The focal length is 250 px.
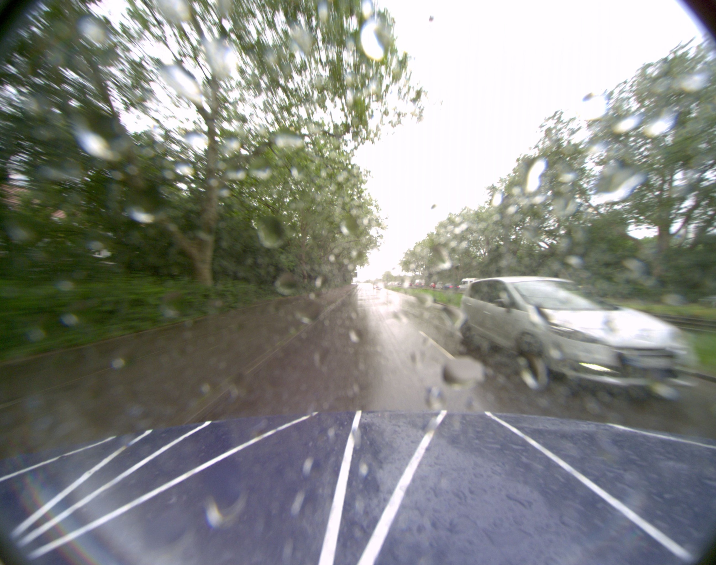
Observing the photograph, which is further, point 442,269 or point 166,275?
point 442,269

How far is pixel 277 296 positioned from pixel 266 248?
14.8 ft

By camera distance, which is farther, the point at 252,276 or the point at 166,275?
the point at 252,276

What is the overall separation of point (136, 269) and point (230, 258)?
548cm

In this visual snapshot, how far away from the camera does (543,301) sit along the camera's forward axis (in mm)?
5662

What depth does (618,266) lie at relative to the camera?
27628 mm

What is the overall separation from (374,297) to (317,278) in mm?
12112

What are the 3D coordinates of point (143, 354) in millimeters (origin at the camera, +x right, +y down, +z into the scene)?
(-4691, 1504, 5458)

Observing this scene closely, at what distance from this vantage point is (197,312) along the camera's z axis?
10066 mm

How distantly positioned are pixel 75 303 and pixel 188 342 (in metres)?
2.29

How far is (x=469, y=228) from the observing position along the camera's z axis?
47.8 meters

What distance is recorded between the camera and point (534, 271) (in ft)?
128

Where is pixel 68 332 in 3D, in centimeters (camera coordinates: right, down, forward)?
(-646, 106, 559)

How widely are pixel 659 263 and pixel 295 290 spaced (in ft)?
114

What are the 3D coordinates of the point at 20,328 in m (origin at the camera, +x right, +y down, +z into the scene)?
(-6.47, 0.83, 4.80)

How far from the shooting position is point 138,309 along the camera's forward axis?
6.90m

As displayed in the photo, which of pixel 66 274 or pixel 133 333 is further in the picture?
pixel 66 274

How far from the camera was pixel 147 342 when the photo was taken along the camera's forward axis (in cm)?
651

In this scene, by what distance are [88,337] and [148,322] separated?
157 cm

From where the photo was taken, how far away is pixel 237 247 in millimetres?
15776

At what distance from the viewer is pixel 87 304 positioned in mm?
5643

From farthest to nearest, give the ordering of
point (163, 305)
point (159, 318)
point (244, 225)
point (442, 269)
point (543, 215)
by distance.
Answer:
point (442, 269) → point (543, 215) → point (244, 225) → point (163, 305) → point (159, 318)

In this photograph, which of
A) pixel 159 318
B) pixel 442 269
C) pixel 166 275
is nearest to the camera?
pixel 159 318
